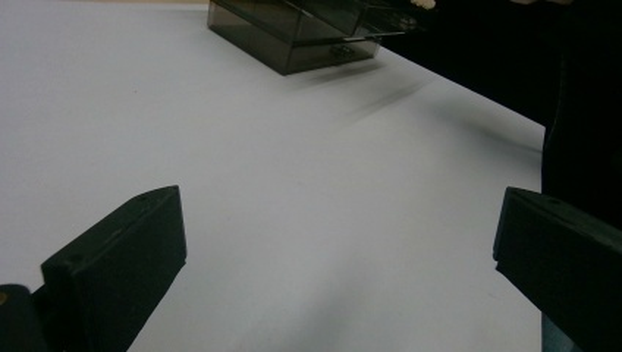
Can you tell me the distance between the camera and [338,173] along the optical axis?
0.25 m

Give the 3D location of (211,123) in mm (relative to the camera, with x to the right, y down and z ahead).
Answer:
(-77, -40, 246)

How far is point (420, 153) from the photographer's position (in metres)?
0.32

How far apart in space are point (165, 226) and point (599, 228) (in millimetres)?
97

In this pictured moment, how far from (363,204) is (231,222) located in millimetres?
96

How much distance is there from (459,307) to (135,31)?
1.232 ft

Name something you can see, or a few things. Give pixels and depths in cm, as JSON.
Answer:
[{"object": "box", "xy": [294, 34], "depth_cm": 32.4}]

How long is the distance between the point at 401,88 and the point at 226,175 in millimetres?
319

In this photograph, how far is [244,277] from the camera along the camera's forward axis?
15.8 centimetres

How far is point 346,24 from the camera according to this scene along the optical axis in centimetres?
29.5

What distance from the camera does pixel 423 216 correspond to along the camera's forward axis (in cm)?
24.2

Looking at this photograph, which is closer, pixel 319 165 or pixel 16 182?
pixel 16 182

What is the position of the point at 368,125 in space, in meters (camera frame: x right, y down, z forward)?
(0.059, -0.052, 0.328)

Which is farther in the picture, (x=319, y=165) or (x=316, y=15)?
(x=316, y=15)

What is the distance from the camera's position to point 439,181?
0.29 metres

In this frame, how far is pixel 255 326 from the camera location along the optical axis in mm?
142

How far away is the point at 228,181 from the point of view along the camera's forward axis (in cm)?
20.6

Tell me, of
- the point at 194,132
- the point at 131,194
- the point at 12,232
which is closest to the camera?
the point at 12,232
